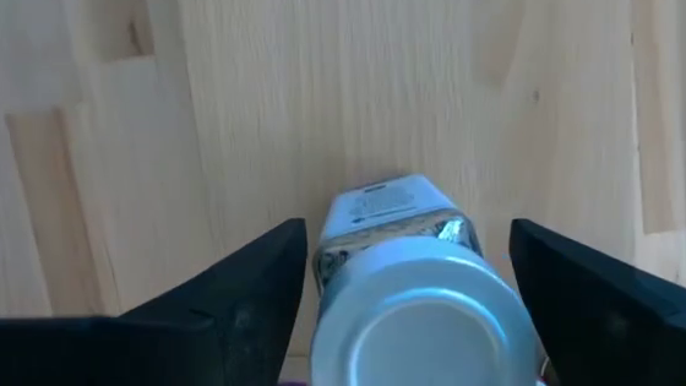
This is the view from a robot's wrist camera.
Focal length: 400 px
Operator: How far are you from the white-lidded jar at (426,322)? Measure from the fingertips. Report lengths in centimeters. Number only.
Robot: 3.6
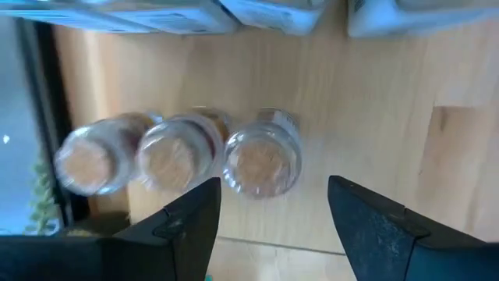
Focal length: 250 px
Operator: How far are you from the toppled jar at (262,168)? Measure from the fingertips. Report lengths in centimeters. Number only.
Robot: 1.0
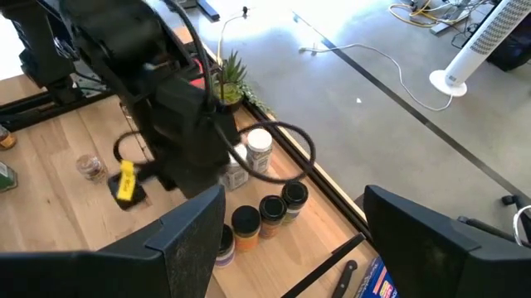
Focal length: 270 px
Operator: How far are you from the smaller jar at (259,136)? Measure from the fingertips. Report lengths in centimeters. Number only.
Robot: 38.7
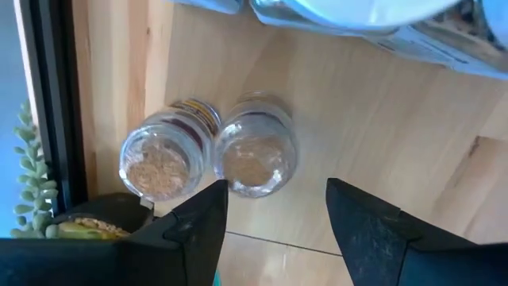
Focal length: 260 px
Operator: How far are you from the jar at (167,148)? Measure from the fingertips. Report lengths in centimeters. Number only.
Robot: 5.1
